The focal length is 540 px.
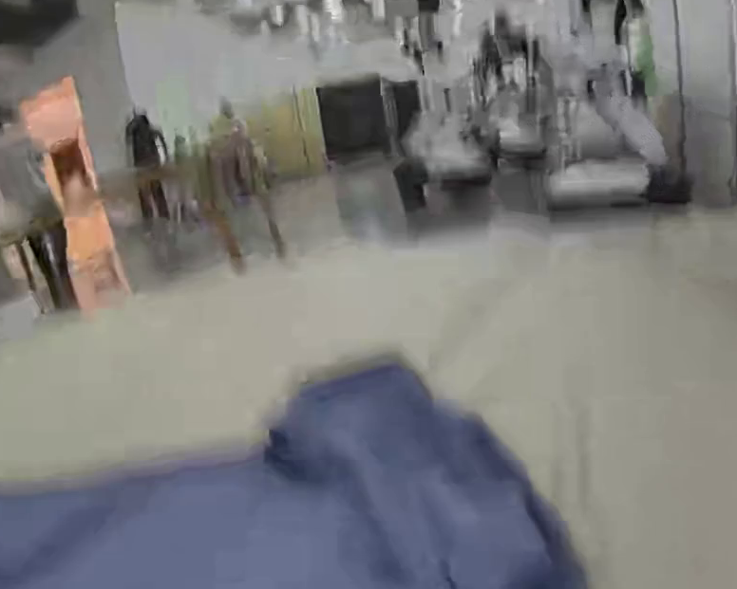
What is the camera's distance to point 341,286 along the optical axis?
95.6 centimetres

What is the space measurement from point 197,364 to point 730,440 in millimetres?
683

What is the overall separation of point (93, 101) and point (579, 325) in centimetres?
777.6

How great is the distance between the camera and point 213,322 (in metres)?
0.942

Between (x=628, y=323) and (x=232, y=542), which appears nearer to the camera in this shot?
(x=232, y=542)

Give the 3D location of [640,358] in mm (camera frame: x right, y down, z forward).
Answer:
(278, 60, 501)

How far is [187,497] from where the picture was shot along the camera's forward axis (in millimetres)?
444

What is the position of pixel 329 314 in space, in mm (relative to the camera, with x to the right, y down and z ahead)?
(-61, 29, 828)

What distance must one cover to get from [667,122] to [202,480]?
14.822ft

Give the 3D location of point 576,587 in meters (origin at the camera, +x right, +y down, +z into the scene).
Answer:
(0.119, 0.172, 0.267)

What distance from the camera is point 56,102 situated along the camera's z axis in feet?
21.949

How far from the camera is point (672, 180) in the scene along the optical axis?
220.4 centimetres

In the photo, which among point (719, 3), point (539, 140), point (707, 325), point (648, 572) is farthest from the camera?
point (539, 140)

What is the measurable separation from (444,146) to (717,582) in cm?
416.2

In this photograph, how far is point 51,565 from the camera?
1.310ft

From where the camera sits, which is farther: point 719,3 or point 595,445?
point 719,3

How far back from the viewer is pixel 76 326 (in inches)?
47.82

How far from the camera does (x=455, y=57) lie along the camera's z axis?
372.9 cm

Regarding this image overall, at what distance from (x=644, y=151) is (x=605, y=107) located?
28.2 centimetres

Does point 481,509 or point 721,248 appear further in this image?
point 721,248

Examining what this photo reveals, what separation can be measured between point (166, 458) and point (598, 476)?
42.7 centimetres

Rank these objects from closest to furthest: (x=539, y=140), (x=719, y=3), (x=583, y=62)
(x=583, y=62), (x=719, y=3), (x=539, y=140)

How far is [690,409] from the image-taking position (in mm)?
402
